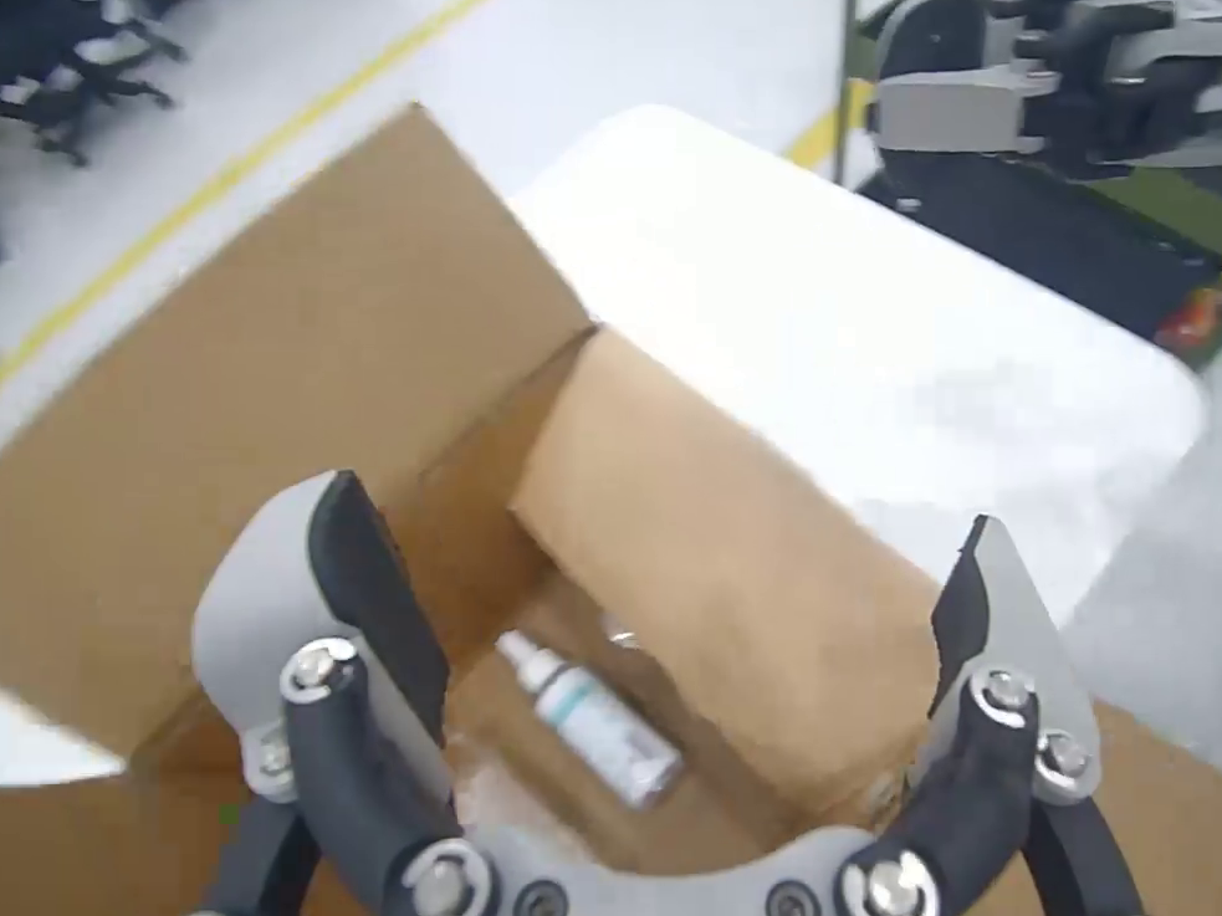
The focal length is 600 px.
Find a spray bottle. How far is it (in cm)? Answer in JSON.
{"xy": [598, 719], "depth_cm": 34.9}
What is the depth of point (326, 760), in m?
0.069
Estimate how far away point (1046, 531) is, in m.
0.381
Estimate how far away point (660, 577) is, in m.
0.298
